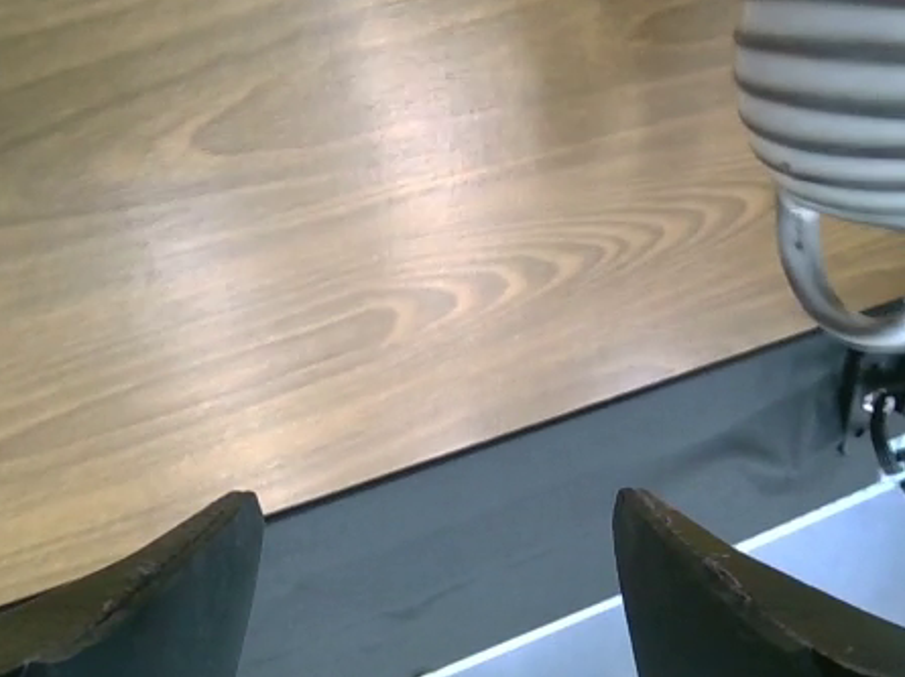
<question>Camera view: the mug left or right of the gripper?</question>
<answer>Right</answer>
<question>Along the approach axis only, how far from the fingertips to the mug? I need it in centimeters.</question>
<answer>Approximately 8.3 cm</answer>
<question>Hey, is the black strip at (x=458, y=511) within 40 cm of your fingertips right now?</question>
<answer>Yes</answer>
